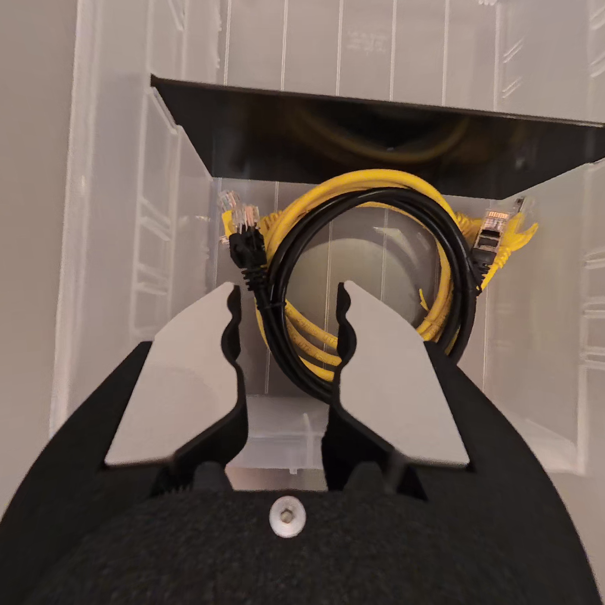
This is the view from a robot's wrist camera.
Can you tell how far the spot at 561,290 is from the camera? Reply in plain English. 6.2 in or so.
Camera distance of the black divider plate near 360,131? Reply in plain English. 5.3 in.
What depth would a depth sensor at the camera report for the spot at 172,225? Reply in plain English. Maybe 5.3 in.
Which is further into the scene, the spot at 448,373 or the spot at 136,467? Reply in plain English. The spot at 448,373 lies farther out.
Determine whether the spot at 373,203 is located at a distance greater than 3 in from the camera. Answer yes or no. Yes.
